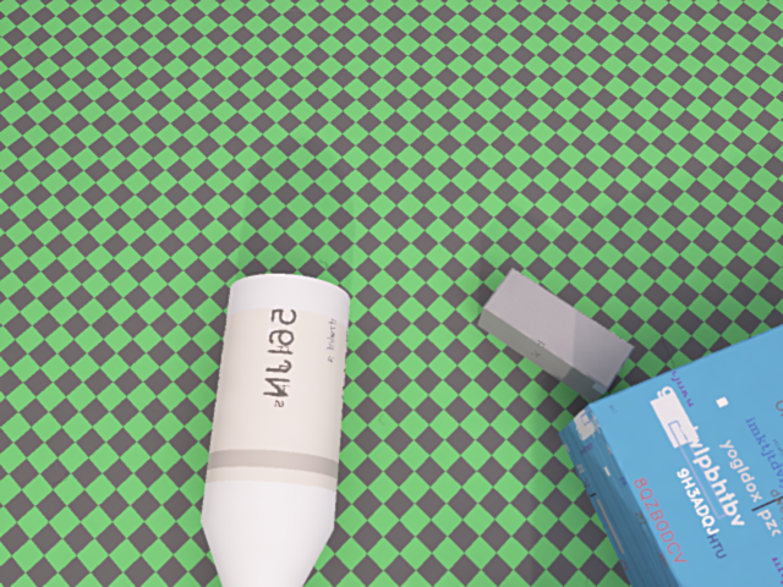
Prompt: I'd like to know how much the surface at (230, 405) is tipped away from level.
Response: 39°

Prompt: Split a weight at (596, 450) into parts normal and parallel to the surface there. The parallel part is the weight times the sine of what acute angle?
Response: 90°

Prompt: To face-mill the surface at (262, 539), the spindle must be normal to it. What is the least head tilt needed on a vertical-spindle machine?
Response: 26°

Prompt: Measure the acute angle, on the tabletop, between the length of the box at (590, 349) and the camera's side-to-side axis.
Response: 36°

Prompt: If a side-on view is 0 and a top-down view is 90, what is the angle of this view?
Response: 70°

